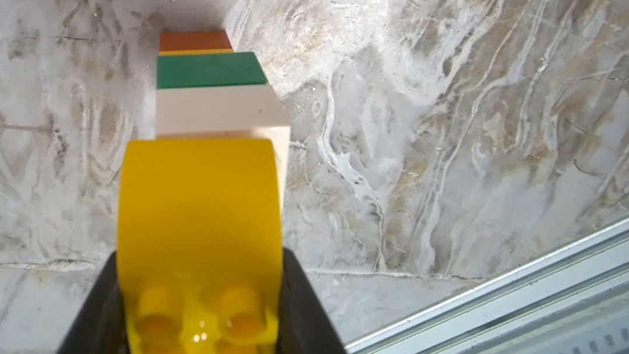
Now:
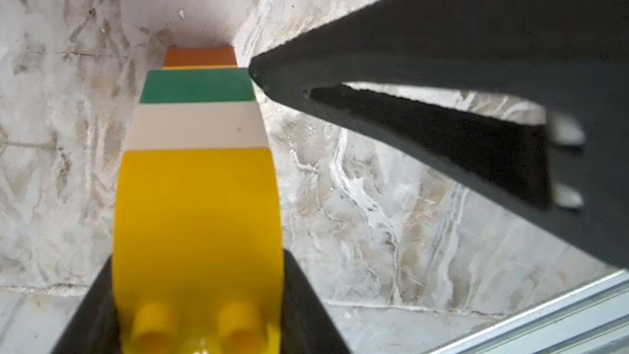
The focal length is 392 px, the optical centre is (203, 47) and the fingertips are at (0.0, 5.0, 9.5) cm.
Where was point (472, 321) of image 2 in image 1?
[453, 285]
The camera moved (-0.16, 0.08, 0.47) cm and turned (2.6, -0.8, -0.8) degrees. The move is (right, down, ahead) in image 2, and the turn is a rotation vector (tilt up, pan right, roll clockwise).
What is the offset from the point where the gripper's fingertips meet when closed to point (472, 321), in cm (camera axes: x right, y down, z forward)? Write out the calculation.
Same point in image 1: (453, 285)
Lens distortion: small
Corrected for the turn = (453, 285) rotated by (-2.6, 0.8, 0.8) degrees = (465, 316)
Disparity in x = 465 - 472 = -7 px, too small to triangulate
Estimated depth ~ 24.7 cm
Right of the camera ~ 17.1 cm
Down from the camera ~ 16.1 cm
Offset = (right, down, depth) - fingertips = (17.1, 16.1, 24.7) - (0.0, 5.0, 9.5) = (17.1, 11.1, 15.2) cm
If I closed now, would that point be between the fingertips? no
